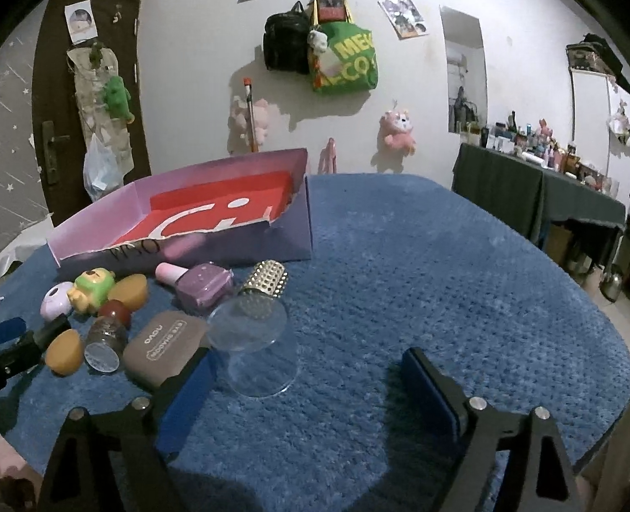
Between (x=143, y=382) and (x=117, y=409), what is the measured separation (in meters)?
0.026

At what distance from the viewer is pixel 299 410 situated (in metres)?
0.096

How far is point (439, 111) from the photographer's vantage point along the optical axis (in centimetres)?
116.6

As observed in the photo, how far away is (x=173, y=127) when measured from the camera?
116.4cm

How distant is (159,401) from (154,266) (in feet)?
0.559

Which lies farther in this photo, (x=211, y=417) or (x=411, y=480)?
(x=211, y=417)

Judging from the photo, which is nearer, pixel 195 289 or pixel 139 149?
pixel 195 289

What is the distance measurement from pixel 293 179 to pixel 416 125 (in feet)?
3.929

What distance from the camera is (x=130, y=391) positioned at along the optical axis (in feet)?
0.326

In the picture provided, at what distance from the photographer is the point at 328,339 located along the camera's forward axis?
132mm

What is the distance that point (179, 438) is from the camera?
0.060 metres

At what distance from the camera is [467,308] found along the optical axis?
0.142 m

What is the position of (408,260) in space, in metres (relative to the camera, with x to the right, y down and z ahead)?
(0.075, 0.003, 0.197)

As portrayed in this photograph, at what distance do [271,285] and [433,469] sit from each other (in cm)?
12.6

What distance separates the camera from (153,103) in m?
1.069

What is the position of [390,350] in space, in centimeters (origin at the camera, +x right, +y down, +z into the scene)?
(3.9, 4.8, 12.2)

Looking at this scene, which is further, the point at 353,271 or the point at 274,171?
the point at 274,171

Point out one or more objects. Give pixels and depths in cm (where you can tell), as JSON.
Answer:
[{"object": "glitter bottle", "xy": [105, 346], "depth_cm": 10.1}, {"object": "grey eyeshadow case", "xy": [163, 348], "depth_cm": 10.7}, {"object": "studded silver cylinder", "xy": [264, 279], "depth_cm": 14.8}, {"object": "purple polish bottle", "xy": [205, 289], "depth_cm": 15.3}, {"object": "blue cloth", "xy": [434, 283], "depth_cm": 16.8}, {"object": "clear cup", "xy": [257, 350]}]
